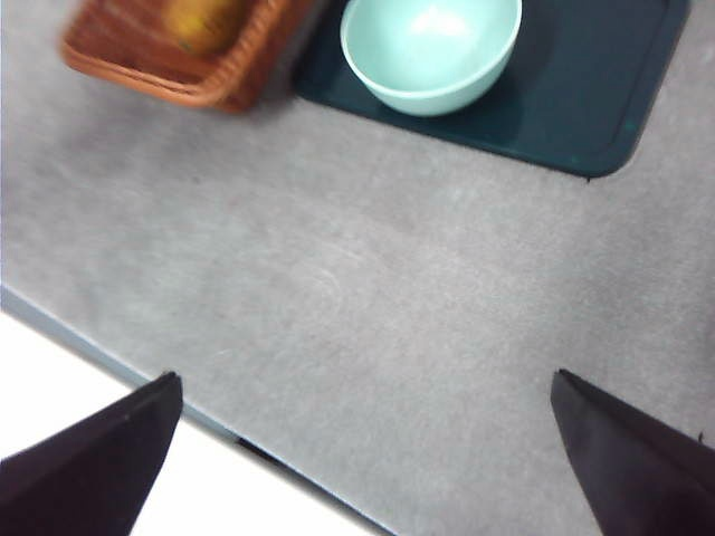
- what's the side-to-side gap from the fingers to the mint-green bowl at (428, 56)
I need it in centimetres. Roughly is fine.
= right by 5
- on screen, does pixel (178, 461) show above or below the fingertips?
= Below.
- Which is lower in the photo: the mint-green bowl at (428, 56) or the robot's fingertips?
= The robot's fingertips.
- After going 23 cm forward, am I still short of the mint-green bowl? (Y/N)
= Y.
